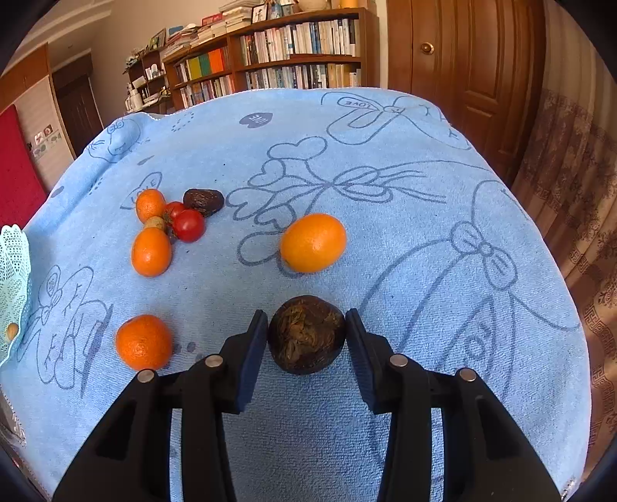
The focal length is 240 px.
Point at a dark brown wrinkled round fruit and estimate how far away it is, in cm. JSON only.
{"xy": [307, 328], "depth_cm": 10.5}
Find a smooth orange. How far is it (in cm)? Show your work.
Position in the image: (313, 241)
Edge pixels: (288, 263), (339, 221)
Span in pixels = sqrt((339 - 288)^2 + (263 - 221)^2) = 66 px
True span ≈ 4.2 cm
Distance = focal length * true span / span in pixels = 240 * 4.2 / 66 = 15.3 cm
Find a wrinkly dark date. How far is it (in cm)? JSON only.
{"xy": [208, 202], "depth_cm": 19.6}
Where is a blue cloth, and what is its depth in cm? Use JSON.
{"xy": [444, 267], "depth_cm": 15.4}
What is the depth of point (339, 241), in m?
0.15
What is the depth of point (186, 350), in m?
0.13
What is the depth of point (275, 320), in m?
0.11
